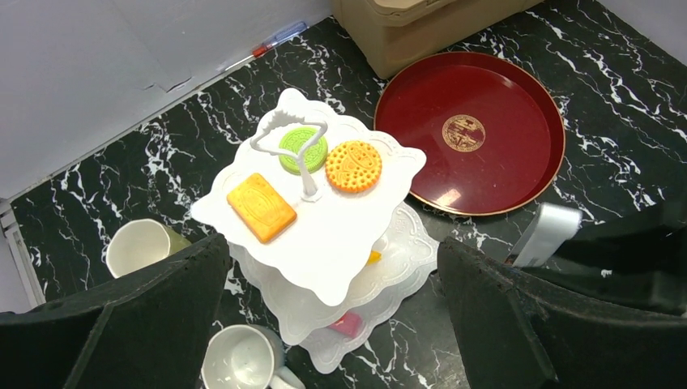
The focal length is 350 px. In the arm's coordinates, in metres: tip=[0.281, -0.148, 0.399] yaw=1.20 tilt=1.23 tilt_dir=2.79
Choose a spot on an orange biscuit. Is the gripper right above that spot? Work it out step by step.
Orange biscuit: at (266, 212)
Where the gripper would land: (340, 277)
Gap right in the picture ~ -0.060 m
Gap up in the picture ~ 0.053 m
Picture right, in the arm's axes = (cos(yaw), sin(yaw)) = (cos(1.20), sin(1.20)) = (0.362, 0.932)
Picture up, in the arm's axes = (-sin(yaw), cos(yaw)) = (-0.932, 0.362)
Move = gap right * picture right + gap up * picture up = -0.060 * (0.362, 0.932) + 0.053 * (-0.932, 0.362) = (-0.071, -0.037) m
Goal = tip + move = (0.281, -0.148) + (-0.071, -0.037) = (0.210, -0.185) m
Distance to move = sqrt((-0.071)**2 + (-0.037)**2) = 0.080 m
Lined up (within 0.02 m)? 0.080 >= 0.02, so no
